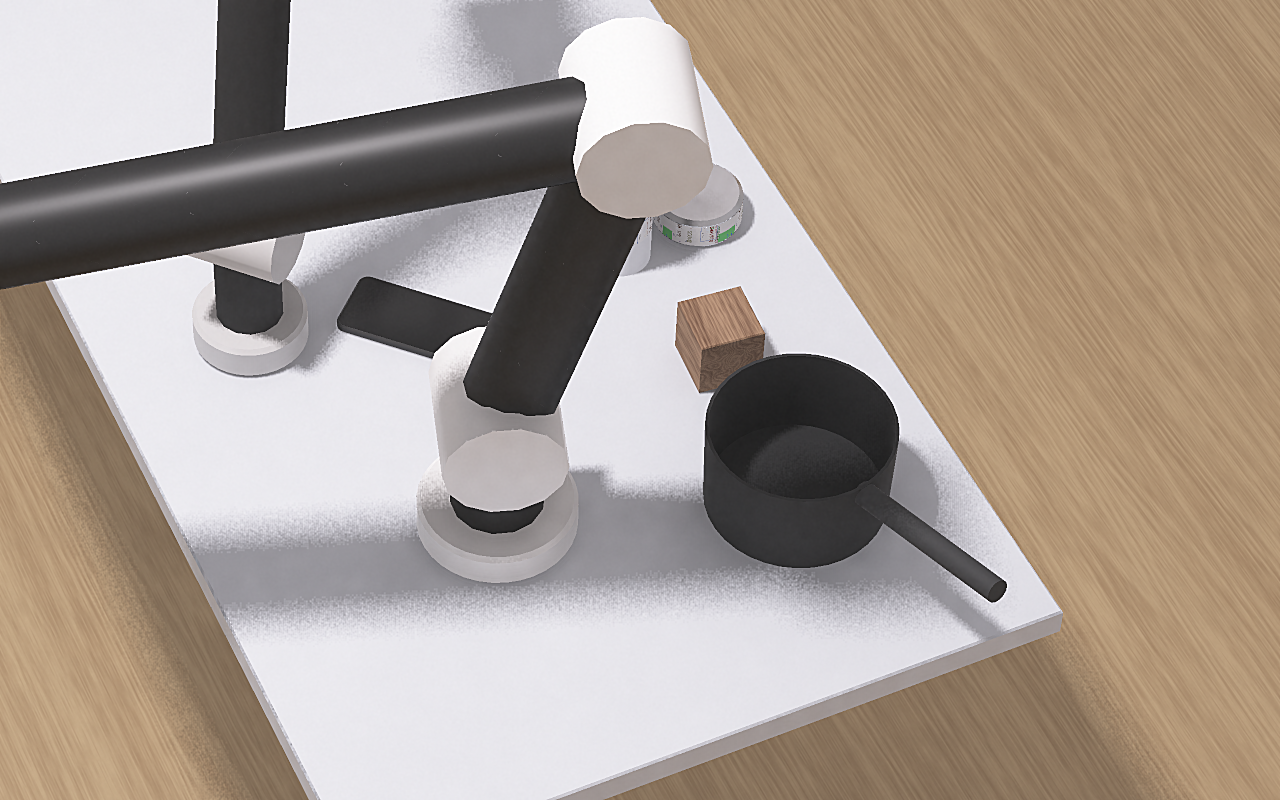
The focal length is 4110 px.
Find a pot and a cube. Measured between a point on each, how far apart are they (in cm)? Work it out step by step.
Pot: pixel (812, 468), depth ~ 367.3 cm
Cube: pixel (717, 336), depth ~ 369.5 cm
Difference across the image ~ 14.5 cm
Depth difference = 369.5 - 367.3 = 2.2 cm
Distance = sqrt(difference across the image**2 + depth difference**2) = sqrt(14.5**2 + 2.2**2) = 14.7 cm
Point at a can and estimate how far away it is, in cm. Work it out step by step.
Location: (706, 213)
Edge pixels: (675, 241), (740, 184)
Size in pixels = sqrt((740 - 675)**2 + (241 - 184)**2) = 86 px
True size ~ 8.2 cm
Depth = focal length * true size / size in pixels = 4110 * 8.2 / 86 = 391.9 cm
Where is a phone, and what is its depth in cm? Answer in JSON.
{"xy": [406, 317], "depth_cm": 376.8}
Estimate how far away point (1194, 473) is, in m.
4.57
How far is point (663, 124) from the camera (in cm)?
318.7
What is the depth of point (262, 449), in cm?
367.1
